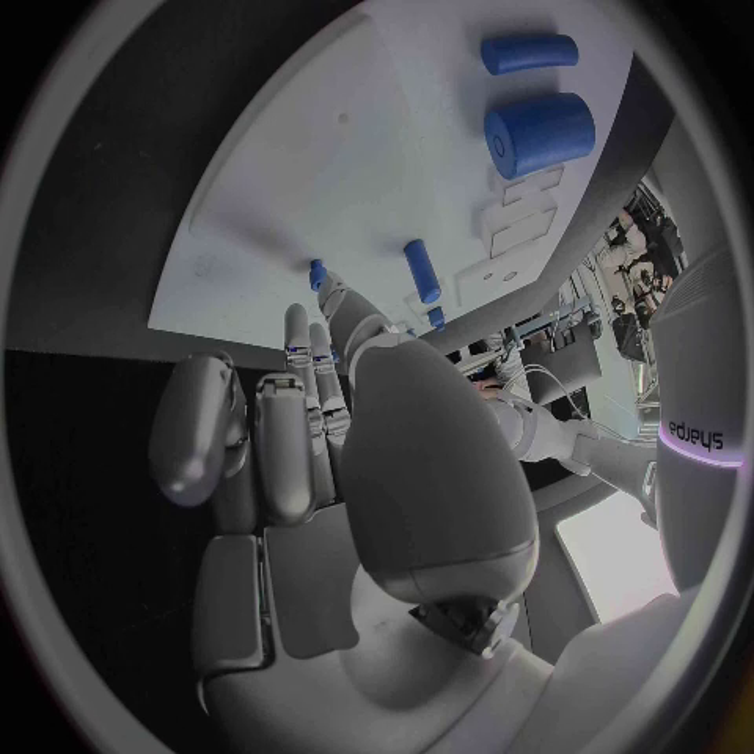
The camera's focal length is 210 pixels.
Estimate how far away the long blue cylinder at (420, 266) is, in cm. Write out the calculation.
True size ~ 4.2 cm
Edges: (412, 241), (432, 302)
Size in pixels = sqrt((432 - 412)**2 + (302 - 241)**2) = 64 px
Distance from the camera = focal length * true size / size in pixels = 210 * 4.2 / 64 = 13.8 cm
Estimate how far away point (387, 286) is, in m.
0.213
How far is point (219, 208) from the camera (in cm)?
7.9
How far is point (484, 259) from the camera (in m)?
0.208
